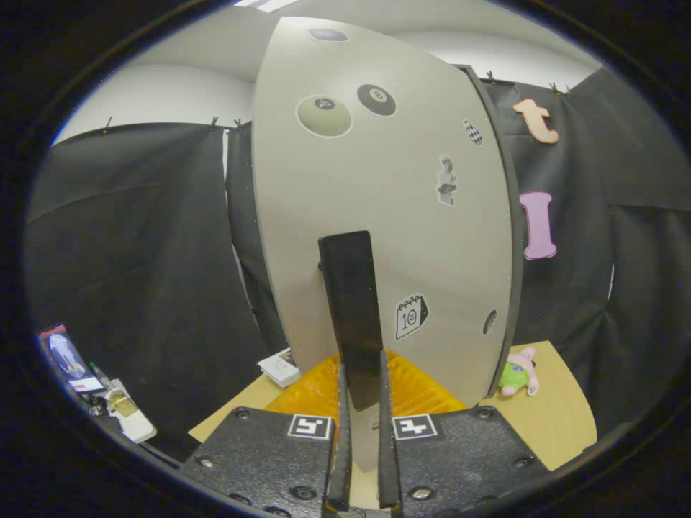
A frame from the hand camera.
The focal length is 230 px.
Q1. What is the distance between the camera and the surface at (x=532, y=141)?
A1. Around 58.7 cm

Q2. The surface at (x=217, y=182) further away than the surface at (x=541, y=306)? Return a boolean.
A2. True

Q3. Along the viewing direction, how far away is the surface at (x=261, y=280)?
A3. Around 104.9 cm

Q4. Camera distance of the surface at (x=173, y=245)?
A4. Around 82.0 cm

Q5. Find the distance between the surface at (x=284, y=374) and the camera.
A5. Around 62.2 cm

